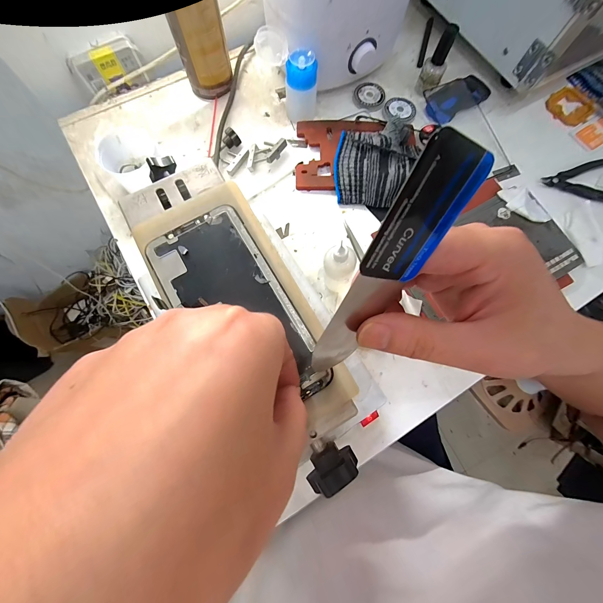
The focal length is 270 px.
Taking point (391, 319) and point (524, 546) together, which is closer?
point (391, 319)

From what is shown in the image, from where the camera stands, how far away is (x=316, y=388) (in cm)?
15.9

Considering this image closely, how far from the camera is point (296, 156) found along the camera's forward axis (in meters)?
0.375

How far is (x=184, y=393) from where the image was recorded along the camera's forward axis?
0.227ft

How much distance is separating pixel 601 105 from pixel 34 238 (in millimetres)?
1182

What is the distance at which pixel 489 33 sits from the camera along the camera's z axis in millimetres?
383

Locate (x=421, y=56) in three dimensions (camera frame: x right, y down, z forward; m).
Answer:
(0.189, -0.387, 0.426)

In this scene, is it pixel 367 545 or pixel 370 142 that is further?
pixel 370 142

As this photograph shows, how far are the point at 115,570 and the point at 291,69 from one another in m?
0.447

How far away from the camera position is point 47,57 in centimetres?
35.1

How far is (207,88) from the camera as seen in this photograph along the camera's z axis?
38.4cm

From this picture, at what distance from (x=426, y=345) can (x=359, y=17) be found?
0.406 metres

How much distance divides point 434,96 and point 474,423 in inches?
41.38

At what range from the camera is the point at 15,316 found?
80.5 centimetres

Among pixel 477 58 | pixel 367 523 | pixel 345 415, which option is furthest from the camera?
pixel 477 58

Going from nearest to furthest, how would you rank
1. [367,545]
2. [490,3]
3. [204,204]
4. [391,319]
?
1. [391,319]
2. [204,204]
3. [367,545]
4. [490,3]

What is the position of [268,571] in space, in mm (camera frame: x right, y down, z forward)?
(-30, 244, 244)

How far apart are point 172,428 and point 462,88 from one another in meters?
0.550

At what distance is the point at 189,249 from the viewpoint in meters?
0.179

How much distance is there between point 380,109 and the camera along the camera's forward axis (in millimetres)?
398

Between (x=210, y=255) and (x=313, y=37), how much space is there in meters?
0.351

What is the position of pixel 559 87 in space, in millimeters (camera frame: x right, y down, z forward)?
(394, -327, 413)
